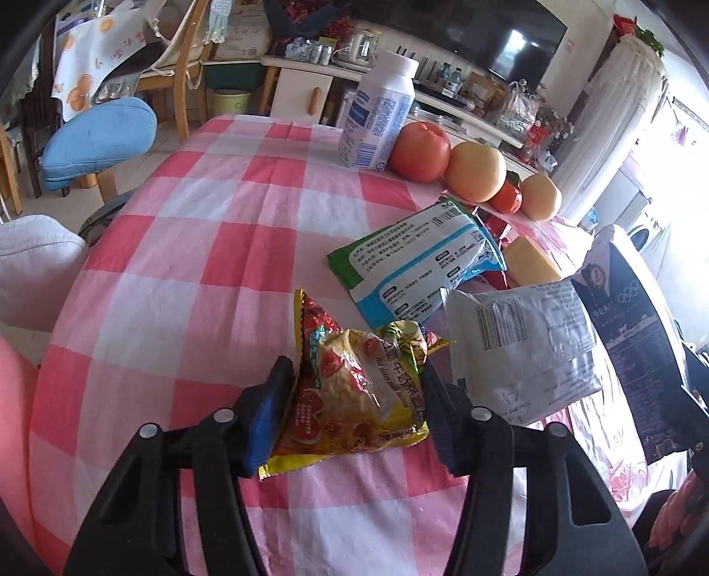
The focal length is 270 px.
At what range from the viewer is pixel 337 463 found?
0.10 m

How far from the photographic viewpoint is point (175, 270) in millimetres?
137

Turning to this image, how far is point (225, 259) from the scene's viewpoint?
153 mm

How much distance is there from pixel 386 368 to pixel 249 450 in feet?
0.20

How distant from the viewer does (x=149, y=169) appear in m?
0.83

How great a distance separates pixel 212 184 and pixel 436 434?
0.23 m

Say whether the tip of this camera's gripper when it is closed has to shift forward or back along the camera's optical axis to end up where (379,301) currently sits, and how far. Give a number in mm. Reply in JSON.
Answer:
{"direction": "forward", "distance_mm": 26}

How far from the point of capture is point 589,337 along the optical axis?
138 mm

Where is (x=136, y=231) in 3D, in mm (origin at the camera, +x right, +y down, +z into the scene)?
(-155, -43, 142)

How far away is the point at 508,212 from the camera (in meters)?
0.32

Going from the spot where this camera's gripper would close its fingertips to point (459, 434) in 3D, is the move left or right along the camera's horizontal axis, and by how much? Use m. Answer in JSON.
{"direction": "right", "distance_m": 0.031}

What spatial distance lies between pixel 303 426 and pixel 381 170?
0.897 ft

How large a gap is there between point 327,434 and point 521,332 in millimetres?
118

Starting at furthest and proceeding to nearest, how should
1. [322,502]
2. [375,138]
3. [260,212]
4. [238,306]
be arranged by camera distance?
[375,138] → [260,212] → [238,306] → [322,502]

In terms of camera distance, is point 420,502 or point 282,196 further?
point 282,196

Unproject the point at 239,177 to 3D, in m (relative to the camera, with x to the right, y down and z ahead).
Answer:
(-0.102, -0.101, 0.207)

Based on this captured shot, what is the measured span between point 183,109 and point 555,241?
1324 millimetres

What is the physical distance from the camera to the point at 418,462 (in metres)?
0.11

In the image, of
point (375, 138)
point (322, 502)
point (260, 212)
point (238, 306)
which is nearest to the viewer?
point (322, 502)

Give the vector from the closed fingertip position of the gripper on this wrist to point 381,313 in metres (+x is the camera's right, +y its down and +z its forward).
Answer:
(0.014, -0.023, 0.025)

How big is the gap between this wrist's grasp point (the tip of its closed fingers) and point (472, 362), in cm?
6.4

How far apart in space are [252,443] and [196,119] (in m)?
1.66

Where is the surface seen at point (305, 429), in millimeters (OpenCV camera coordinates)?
(-19, 51, 92)

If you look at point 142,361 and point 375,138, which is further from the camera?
point 375,138

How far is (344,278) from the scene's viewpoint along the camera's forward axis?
6.63 inches

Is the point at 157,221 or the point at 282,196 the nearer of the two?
the point at 157,221

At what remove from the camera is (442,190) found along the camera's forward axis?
301 millimetres
